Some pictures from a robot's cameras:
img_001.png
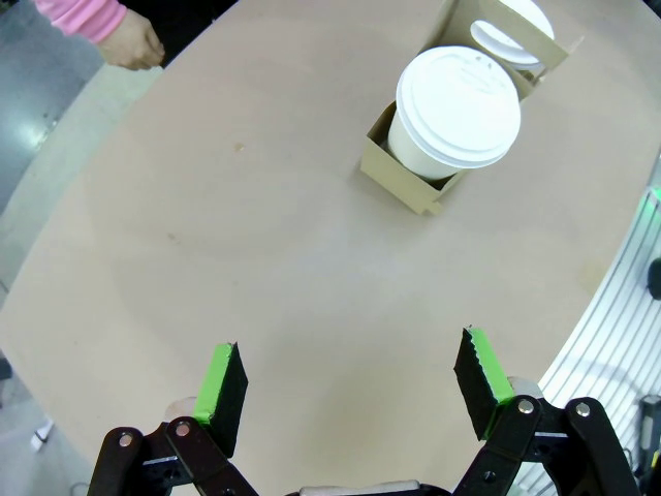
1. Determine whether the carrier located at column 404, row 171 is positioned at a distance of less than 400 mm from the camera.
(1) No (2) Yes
2
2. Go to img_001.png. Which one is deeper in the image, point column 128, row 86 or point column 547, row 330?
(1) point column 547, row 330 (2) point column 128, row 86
2
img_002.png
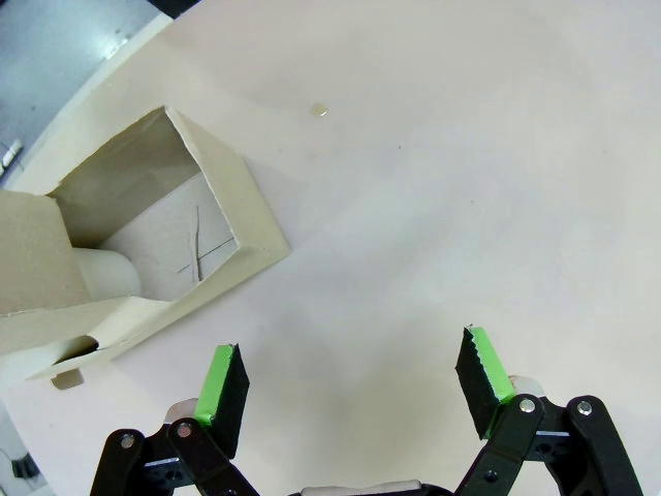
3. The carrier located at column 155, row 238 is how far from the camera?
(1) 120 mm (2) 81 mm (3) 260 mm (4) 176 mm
3
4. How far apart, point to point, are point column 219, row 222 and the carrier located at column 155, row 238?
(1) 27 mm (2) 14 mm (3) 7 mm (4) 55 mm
4
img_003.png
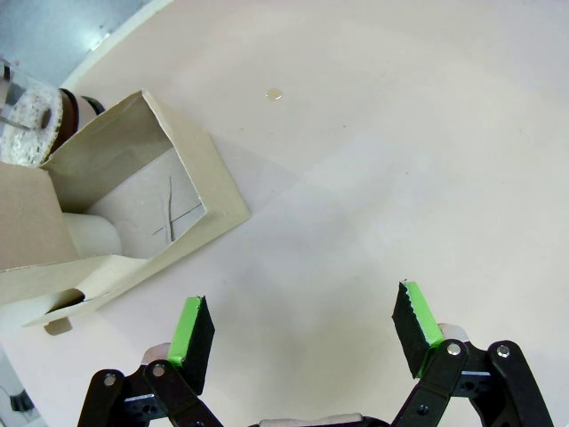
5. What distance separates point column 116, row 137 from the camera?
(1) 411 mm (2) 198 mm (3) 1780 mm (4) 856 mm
2
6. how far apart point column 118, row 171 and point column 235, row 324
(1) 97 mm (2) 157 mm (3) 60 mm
2
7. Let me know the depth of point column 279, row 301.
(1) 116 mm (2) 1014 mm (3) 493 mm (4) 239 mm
4
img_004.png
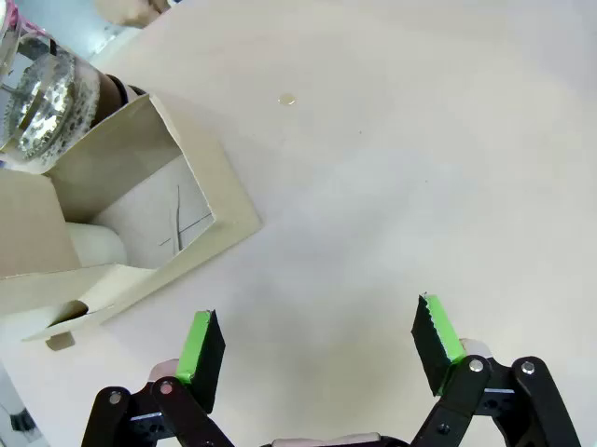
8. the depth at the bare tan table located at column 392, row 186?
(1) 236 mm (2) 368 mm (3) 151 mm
1
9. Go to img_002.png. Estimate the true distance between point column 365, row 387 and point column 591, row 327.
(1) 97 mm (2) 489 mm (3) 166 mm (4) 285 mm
3
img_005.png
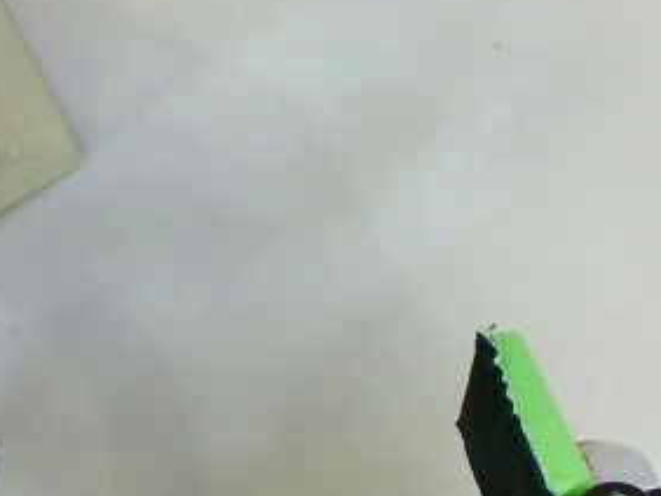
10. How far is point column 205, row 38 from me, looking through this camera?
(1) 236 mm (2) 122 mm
1
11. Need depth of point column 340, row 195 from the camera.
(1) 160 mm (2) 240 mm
2
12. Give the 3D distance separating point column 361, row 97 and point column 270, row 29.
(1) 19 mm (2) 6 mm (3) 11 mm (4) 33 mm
4
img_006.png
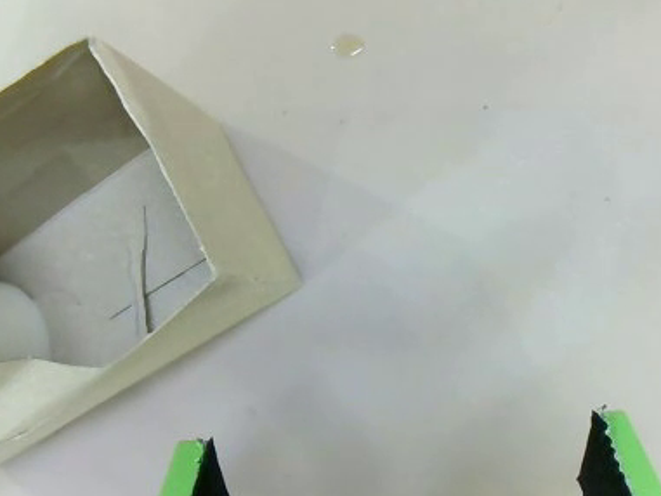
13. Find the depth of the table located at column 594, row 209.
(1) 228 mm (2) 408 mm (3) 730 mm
1
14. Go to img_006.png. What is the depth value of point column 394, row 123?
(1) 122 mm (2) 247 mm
2
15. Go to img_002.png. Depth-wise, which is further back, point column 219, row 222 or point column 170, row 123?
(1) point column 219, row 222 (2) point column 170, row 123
1
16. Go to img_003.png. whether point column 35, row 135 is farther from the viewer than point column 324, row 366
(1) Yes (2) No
2
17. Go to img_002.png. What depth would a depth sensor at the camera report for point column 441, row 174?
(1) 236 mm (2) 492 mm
1
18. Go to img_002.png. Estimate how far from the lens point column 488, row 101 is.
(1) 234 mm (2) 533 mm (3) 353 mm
1
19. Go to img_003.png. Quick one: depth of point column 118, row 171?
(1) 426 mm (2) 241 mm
2
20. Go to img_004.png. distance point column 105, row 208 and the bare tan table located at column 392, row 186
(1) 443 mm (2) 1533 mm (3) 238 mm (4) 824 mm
3
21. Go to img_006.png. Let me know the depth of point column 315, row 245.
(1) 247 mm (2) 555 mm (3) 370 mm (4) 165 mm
1
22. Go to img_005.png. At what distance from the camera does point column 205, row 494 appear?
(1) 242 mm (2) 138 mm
1
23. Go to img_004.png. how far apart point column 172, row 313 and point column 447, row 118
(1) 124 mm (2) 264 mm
2
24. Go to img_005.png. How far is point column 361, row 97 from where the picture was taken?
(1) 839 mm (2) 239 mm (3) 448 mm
2
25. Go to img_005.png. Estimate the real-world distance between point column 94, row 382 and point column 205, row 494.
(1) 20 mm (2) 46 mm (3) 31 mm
2
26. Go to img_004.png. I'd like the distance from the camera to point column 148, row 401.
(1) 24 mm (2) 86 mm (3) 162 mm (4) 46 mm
2
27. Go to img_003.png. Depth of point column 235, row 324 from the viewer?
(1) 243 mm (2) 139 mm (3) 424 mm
1
